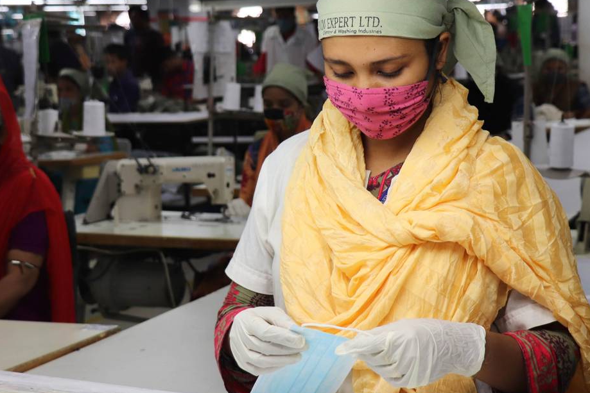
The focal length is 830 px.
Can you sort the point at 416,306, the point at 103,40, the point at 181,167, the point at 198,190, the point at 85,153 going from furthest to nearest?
the point at 103,40, the point at 85,153, the point at 198,190, the point at 181,167, the point at 416,306

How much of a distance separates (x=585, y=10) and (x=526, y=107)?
433 cm

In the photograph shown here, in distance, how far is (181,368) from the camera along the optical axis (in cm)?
200

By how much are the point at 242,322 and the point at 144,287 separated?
2.66m

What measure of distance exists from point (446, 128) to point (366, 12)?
24 centimetres

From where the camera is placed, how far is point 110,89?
26.6 ft

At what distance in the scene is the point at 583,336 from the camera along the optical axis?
141 centimetres

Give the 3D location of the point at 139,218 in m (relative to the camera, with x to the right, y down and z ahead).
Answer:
(-0.77, 0.11, 4.10)

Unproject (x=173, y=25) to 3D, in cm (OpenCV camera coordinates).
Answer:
(-192, -270, 1315)

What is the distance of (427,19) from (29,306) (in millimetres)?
2093

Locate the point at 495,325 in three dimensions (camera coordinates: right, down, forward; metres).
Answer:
(0.36, 0.23, 1.46)

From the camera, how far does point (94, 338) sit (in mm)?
2227

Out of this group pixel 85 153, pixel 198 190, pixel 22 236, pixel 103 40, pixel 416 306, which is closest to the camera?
pixel 416 306

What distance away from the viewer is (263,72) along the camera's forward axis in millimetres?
7588

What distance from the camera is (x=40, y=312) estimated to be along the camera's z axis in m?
3.04

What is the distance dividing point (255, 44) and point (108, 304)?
5851 millimetres

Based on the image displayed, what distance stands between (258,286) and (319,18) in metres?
0.50

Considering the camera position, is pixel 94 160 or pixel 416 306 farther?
pixel 94 160

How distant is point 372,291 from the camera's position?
130cm

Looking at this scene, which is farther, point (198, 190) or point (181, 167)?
point (198, 190)

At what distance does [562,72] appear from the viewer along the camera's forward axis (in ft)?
18.7

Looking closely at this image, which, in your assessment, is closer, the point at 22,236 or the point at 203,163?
the point at 22,236

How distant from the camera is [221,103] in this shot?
7.05m
